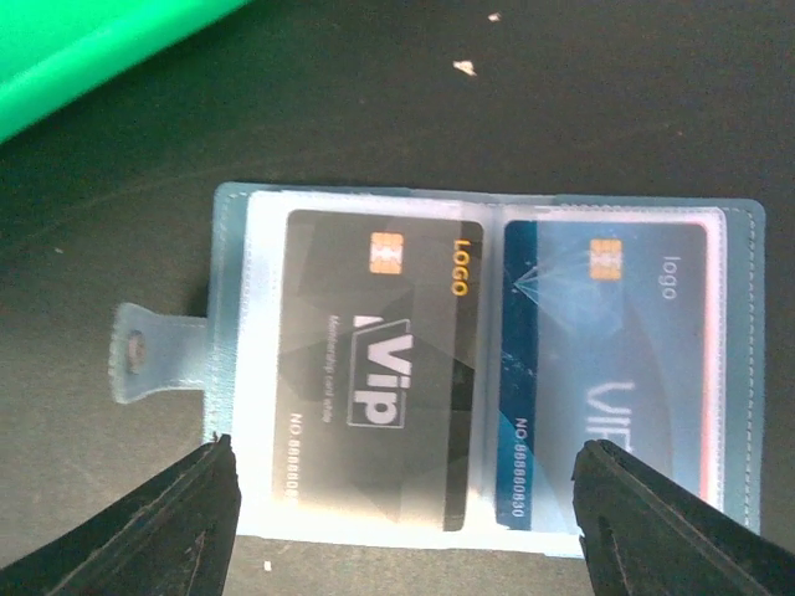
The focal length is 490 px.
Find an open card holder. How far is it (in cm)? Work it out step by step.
Location: (487, 374)
Endpoints: (110, 360), (763, 381)
Apparent size = √((763 − 110)² + (381 − 360)²) = 653 px
Real size ≈ 16.7 cm
Distance = focal length × real size ÷ apparent size = 490 × 16.7 ÷ 653 = 12.5 cm
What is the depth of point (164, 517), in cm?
6.7
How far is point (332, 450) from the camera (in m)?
0.132
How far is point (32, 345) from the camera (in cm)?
15.0
